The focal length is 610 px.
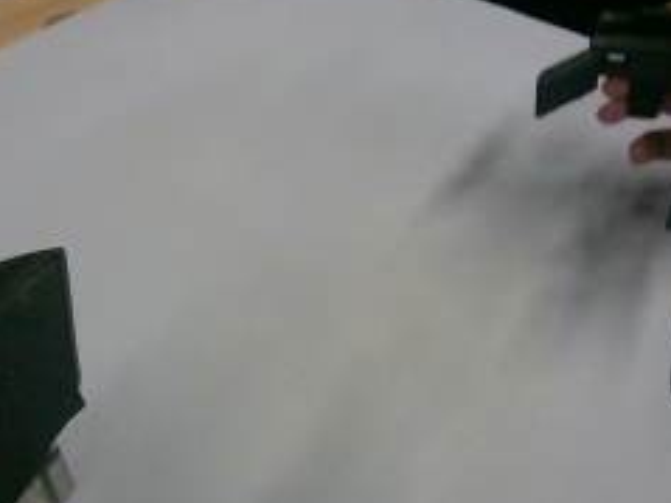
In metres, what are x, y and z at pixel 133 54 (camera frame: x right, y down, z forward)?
(-0.147, -0.143, 0.439)

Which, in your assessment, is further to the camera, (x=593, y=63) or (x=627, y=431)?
(x=593, y=63)

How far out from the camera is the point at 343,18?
0.52 m

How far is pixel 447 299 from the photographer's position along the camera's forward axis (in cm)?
32.7

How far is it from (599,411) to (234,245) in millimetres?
201

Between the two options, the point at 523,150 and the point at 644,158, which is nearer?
the point at 644,158

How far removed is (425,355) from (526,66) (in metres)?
0.31

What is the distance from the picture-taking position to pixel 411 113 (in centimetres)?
43.7

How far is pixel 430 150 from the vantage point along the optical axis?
1.347ft

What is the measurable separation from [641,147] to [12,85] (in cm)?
40.1

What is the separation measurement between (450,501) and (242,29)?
382mm

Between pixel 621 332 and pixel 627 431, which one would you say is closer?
pixel 627 431

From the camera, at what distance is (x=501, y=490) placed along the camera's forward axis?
0.26 metres

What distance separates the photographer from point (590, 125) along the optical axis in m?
0.46

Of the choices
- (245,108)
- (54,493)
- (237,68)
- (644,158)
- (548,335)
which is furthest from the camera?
(237,68)

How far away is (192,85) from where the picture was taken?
424 mm

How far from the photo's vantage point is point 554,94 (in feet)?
1.08

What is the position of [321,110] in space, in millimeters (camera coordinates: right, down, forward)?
(-10, -98, 425)

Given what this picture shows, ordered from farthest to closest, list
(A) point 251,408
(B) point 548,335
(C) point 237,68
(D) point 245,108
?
1. (C) point 237,68
2. (D) point 245,108
3. (B) point 548,335
4. (A) point 251,408

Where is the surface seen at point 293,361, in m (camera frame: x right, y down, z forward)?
(-0.020, 0.052, 0.289)

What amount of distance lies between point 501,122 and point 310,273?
208mm

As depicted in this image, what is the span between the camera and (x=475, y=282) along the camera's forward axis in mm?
338

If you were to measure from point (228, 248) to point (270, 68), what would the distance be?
18.2cm
